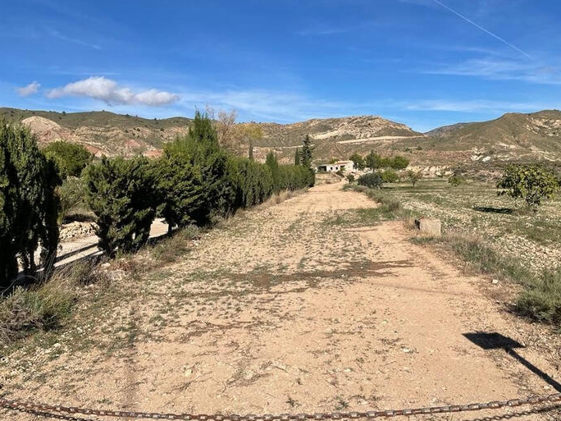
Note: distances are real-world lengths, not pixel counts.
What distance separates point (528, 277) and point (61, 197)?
47.9 feet

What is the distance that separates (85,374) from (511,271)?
7.67 metres

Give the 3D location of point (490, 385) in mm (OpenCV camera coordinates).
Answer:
(2120, 1761, 3978)

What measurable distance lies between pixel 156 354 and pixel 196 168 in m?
10.0

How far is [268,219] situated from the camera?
21194mm

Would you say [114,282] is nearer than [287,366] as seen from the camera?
No

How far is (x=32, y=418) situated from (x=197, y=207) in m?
10.9

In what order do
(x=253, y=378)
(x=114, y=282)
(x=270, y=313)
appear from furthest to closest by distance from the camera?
(x=114, y=282) → (x=270, y=313) → (x=253, y=378)

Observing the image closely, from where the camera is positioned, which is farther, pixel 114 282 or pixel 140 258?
pixel 140 258

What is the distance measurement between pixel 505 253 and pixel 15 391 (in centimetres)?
1132

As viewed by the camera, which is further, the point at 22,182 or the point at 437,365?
the point at 22,182

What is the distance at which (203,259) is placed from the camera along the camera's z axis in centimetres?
1063

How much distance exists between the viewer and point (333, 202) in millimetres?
32620

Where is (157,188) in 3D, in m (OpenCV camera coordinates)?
(-3.26, -0.58, 10.87)

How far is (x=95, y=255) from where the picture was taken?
10662mm

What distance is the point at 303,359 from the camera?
4.71 meters

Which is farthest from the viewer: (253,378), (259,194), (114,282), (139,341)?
(259,194)

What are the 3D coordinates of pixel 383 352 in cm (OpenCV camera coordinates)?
(125, 173, 485)

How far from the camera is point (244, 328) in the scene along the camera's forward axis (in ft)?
18.7

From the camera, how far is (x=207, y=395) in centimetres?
393

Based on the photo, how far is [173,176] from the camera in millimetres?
12767

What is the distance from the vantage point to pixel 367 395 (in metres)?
3.87

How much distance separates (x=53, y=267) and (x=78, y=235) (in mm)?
7132
